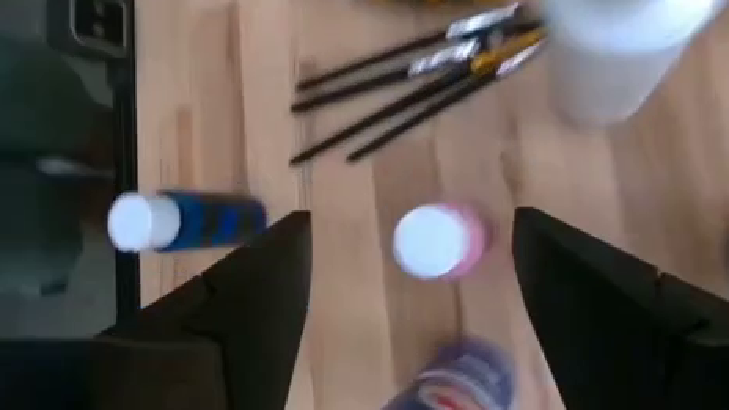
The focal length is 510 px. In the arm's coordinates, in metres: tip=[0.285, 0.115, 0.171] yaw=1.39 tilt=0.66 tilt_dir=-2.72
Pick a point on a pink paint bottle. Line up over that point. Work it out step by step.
Pink paint bottle: at (442, 233)
Going straight down, the gripper lands at: (528, 226)
Gap right in the picture ≈ -0.020 m
Gap up in the picture ≈ -0.004 m
Picture right, in the arm's axes = (cos(yaw), sin(yaw)) = (cos(1.39), sin(1.39)) = (0.180, 0.984)
Picture up, in the arm's axes = (-sin(yaw), cos(yaw)) = (-0.984, 0.180)
Move = gap right × picture right + gap up × picture up = -0.020 × (0.180, 0.984) + (-0.004) × (-0.984, 0.180) = (0.000, -0.020) m
Goal = tip + move = (0.285, 0.115) + (0.000, -0.020) = (0.285, 0.095) m
Length of the move = √(0.000² + (-0.020)²) = 0.02000 m
Lined up before moving (within 0.02 m)? 0.02000 ≥ 0.02, so no
